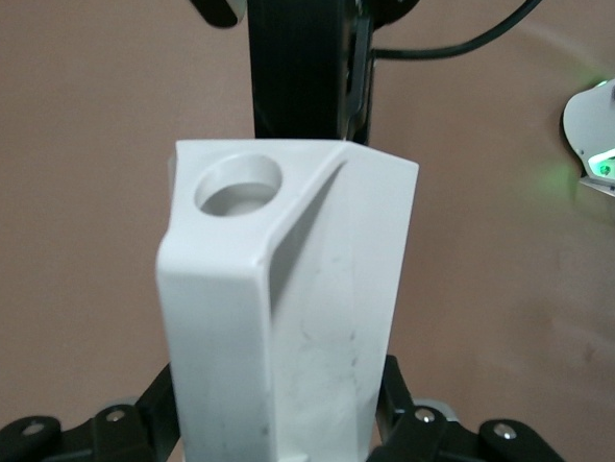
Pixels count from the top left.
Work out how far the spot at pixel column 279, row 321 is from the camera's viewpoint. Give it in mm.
106 millimetres
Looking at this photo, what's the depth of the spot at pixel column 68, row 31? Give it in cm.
53.7 centimetres
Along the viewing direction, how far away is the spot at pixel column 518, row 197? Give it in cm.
63.4 centimetres
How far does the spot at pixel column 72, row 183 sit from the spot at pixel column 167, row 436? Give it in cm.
46.3 centimetres
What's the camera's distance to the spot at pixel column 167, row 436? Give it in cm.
12.6 centimetres
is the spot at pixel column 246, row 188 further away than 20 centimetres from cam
no
